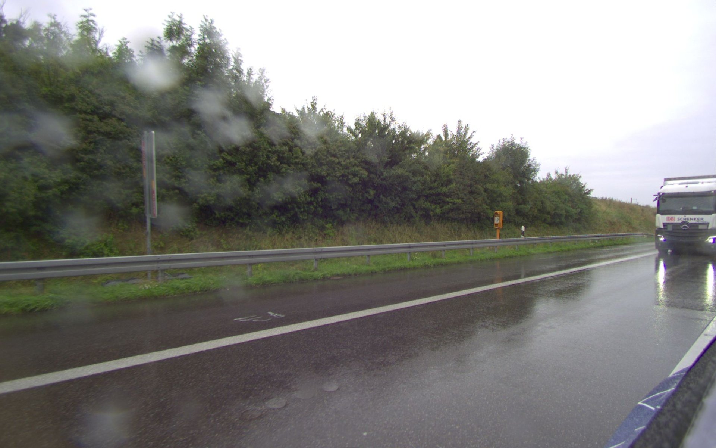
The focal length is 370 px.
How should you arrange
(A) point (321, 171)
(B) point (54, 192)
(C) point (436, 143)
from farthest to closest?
1. (C) point (436, 143)
2. (A) point (321, 171)
3. (B) point (54, 192)

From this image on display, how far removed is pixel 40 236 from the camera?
9919 millimetres

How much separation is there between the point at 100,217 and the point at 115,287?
5048 mm

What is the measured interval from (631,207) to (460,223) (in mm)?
48201

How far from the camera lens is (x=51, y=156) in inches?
408

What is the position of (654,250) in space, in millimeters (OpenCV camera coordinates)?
(16040, 1585, 19696)

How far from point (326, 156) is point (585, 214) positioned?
2772 centimetres

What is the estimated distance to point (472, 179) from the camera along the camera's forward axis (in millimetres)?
23167

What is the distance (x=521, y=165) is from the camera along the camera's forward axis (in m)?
26.1

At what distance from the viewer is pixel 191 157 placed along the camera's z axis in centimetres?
1220

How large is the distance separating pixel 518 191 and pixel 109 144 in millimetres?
24794

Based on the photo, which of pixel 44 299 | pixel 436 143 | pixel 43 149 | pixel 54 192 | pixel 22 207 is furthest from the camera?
pixel 436 143

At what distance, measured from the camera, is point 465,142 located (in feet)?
76.9

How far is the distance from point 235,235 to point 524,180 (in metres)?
21.2

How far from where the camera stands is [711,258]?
15.4 m

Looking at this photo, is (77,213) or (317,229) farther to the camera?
(317,229)

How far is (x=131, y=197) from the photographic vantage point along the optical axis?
11136 mm

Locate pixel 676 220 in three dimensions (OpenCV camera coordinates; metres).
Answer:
(16.22, 0.06, 18.59)

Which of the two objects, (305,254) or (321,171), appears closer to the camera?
(305,254)

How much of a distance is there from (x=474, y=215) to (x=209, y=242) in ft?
53.5

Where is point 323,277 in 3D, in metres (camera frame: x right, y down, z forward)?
(-0.81, 1.50, 10.07)

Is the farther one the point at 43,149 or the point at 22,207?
the point at 43,149

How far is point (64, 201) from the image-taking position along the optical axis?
432 inches
